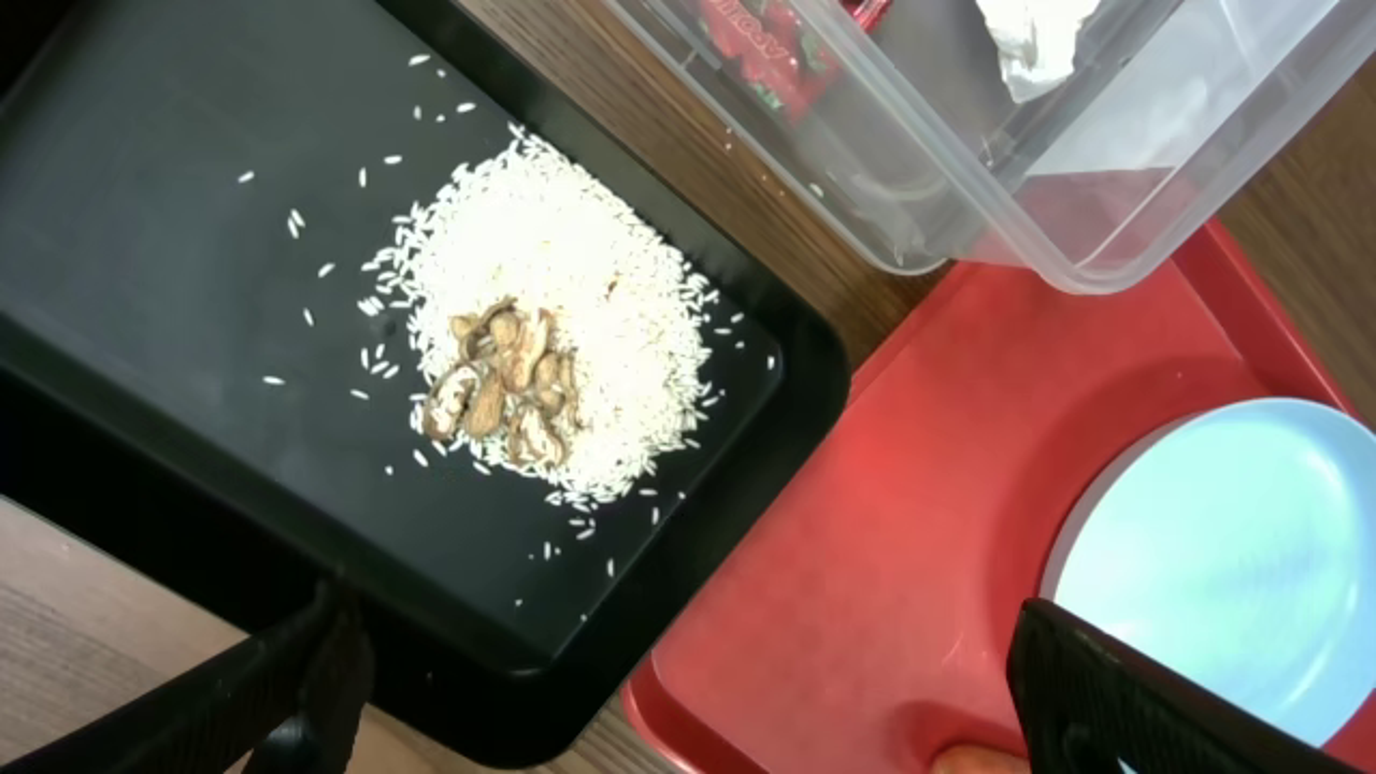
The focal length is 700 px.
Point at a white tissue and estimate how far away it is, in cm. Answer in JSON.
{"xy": [1035, 61], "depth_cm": 23.0}
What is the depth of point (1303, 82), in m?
0.167
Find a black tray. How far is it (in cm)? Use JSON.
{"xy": [207, 471], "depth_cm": 23.5}
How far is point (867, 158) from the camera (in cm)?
24.8
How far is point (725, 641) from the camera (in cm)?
28.0
